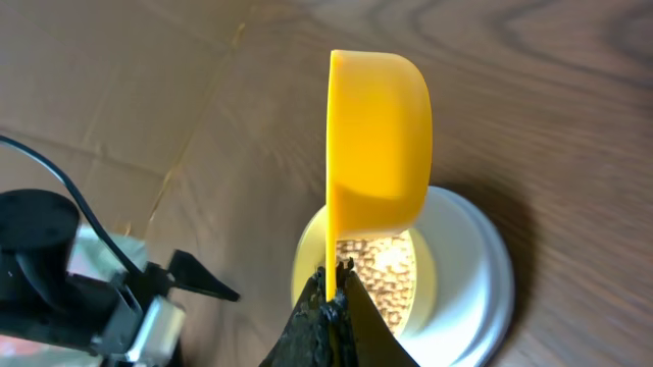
**Let me know the depth of pixel (126,199). (Unit: centimeters) Answer in JSON.**
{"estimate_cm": 91.9}

**Find the depth of pixel (513,195). (Unit: centimeters) Answer in JSON.**
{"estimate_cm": 25.0}

**Need depth of pixel (492,93) from the camera. (Unit: centimeters) Answer in JSON.**
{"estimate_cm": 28.9}

**Work out how far pixel (282,247) is from the camera's viewpoint. (Unit: centimeters) Answer in JSON.**
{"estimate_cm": 44.7}

